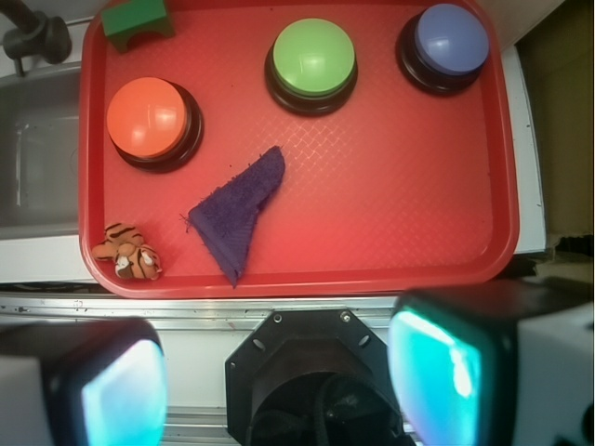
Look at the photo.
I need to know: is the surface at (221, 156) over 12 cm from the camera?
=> Yes
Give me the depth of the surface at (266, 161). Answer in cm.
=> 26.8 cm
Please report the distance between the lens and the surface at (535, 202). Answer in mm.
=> 298 mm
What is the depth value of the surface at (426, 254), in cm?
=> 28.7 cm
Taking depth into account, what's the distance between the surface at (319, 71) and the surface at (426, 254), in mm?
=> 192 mm
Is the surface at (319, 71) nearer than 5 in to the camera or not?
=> No
